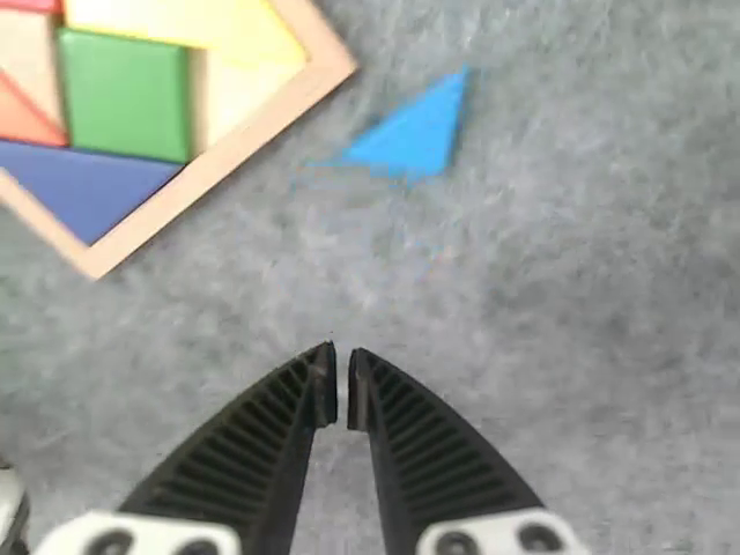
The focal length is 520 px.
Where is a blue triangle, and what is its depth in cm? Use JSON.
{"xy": [405, 138], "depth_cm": 17.4}
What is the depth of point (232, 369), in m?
0.215
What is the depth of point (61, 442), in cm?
22.9
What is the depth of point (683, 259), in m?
0.193
